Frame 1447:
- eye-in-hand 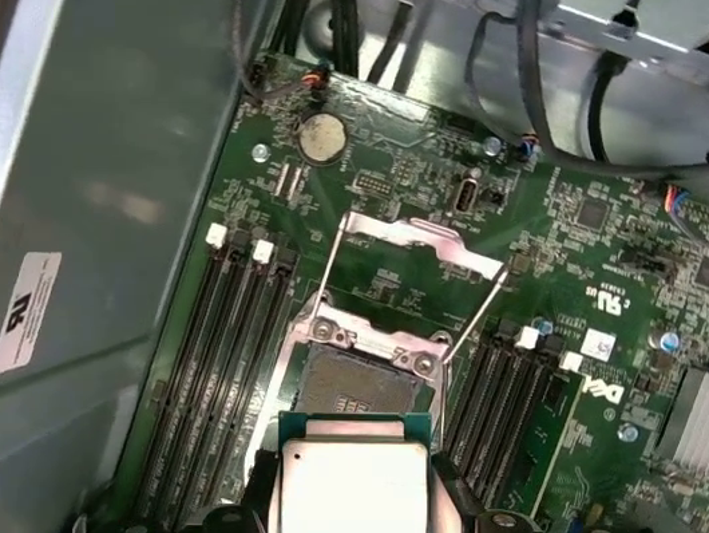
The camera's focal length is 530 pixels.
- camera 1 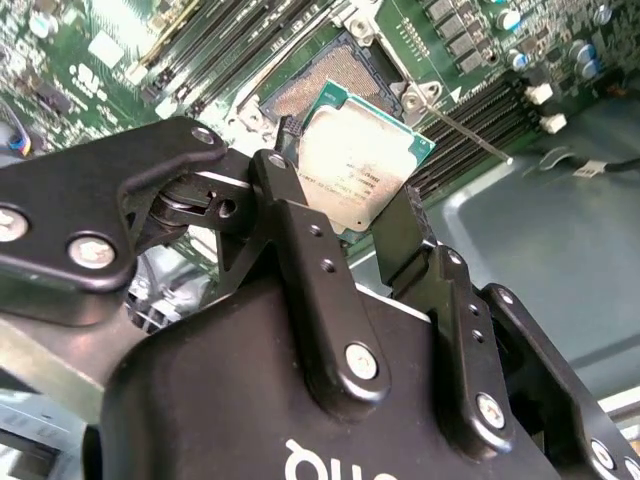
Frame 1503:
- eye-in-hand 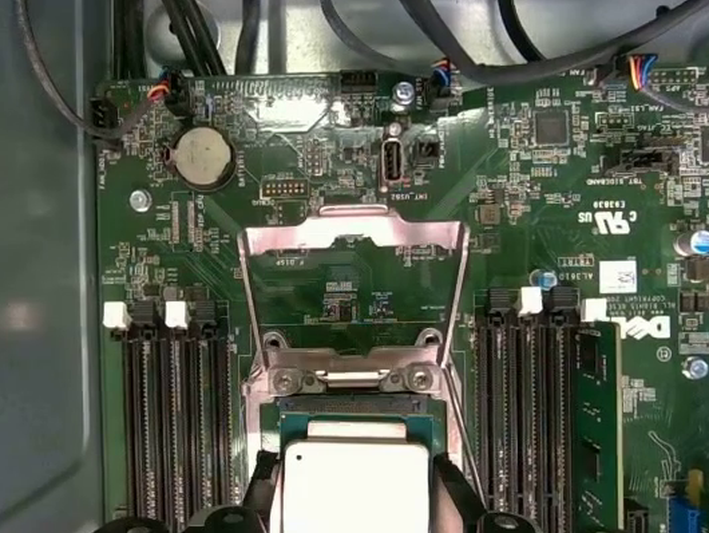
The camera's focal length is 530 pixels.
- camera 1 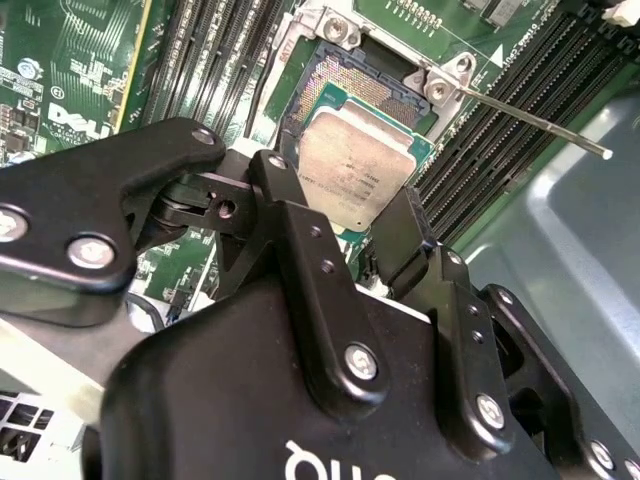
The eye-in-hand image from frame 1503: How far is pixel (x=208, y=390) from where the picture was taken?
Approximately 18.4 cm.

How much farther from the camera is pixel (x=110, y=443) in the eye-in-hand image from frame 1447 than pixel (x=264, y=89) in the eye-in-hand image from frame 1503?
2.9 cm.

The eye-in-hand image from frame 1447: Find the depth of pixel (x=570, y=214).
Approximately 24.0 cm.

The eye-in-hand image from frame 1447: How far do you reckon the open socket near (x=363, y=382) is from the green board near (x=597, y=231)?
Approximately 12.3 cm.

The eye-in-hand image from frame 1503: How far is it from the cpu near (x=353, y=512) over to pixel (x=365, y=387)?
Approximately 4.5 cm.

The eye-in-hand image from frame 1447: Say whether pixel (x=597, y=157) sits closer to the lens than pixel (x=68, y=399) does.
No.

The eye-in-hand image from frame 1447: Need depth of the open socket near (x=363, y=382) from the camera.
Approximately 23.3 cm.

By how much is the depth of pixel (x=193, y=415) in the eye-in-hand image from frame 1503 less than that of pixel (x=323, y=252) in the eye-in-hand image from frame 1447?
5.3 cm.

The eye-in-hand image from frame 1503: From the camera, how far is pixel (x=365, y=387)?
Approximately 18.1 cm.

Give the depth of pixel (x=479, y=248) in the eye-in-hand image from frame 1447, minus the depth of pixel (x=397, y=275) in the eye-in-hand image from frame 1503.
4.9 cm.

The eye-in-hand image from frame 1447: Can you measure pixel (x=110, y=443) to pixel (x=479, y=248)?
Approximately 18.3 cm.

